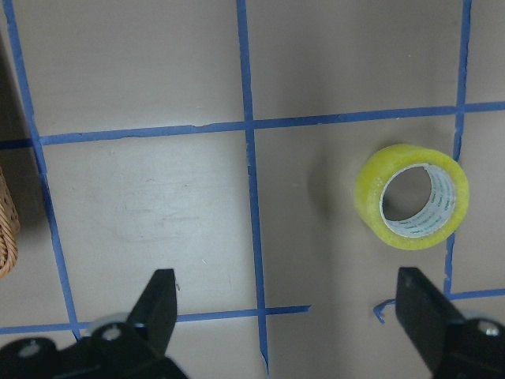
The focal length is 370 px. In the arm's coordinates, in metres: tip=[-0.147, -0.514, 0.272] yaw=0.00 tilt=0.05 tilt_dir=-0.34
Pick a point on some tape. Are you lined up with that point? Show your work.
Tape: pixel (430, 227)
Where the gripper would land: (262, 170)
Gap right in the picture ≈ 0.182 m
Gap up in the picture ≈ -0.063 m
Picture right, in the arm's axes = (cos(yaw), sin(yaw)) = (cos(0.00), sin(0.00)) = (1.000, 0.000)
Picture up, in the arm's axes = (-sin(yaw), cos(yaw)) = (0.000, 1.000)
Move = gap right × picture right + gap up × picture up = 0.182 × (1.000, 0.000) + (-0.063) × (0.000, 1.000) = (0.182, -0.063) m
New position = tip + move = (-0.147, -0.514) + (0.182, -0.063) = (0.035, -0.577) m
Length of the move = √(0.182² + (-0.063)²) = 0.193 m
Lined up (within 0.02 m)? 0.193 ≥ 0.02, so no
